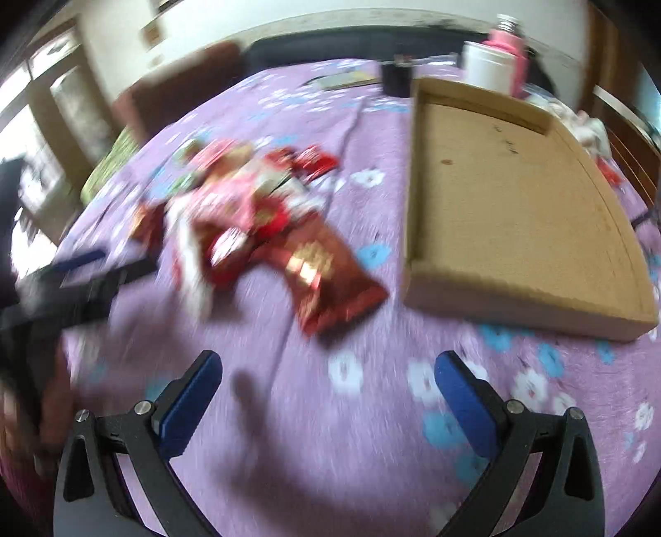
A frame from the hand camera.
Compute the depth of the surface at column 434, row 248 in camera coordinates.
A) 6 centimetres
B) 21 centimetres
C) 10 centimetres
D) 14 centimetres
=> D) 14 centimetres
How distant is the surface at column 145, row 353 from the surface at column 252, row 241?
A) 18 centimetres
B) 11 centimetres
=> B) 11 centimetres
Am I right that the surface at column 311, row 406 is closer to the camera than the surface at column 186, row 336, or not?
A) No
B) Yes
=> B) Yes
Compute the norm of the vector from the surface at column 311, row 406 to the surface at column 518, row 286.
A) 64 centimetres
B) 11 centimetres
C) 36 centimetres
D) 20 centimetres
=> B) 11 centimetres
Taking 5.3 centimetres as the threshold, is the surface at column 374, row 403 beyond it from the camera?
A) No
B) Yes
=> B) Yes
